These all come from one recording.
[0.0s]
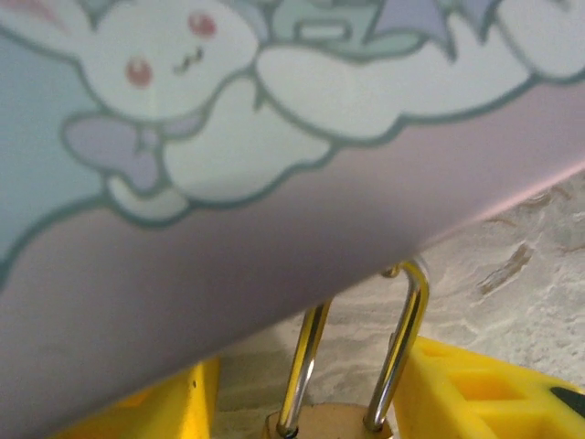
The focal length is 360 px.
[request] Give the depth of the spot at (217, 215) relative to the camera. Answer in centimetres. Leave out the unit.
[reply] 3.0
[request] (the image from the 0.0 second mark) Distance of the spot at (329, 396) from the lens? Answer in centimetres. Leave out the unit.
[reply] 10.1
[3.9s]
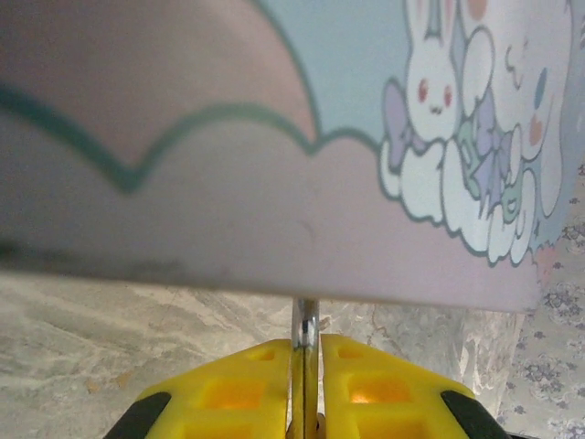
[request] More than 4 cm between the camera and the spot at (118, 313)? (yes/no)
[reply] Yes.
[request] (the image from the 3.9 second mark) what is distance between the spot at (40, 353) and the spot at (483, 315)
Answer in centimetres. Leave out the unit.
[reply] 36.0
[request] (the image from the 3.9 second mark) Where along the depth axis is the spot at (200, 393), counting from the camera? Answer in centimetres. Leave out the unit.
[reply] 6.3
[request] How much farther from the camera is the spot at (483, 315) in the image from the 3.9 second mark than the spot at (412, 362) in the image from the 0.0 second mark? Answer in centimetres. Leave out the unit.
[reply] 26.9
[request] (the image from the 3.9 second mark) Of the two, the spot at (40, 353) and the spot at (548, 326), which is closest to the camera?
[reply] spot at (40, 353)
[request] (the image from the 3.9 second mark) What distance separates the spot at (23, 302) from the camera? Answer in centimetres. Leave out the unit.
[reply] 7.7
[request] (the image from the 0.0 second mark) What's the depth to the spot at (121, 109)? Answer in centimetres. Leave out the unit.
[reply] 2.8
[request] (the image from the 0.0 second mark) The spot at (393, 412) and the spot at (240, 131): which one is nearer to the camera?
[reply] spot at (240, 131)
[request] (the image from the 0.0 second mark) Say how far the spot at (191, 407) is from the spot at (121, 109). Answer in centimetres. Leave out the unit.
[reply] 6.4
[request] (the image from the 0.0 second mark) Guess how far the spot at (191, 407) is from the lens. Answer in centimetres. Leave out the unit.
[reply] 7.1
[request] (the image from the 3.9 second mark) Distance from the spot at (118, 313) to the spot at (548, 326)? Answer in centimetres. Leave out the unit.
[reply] 64.7
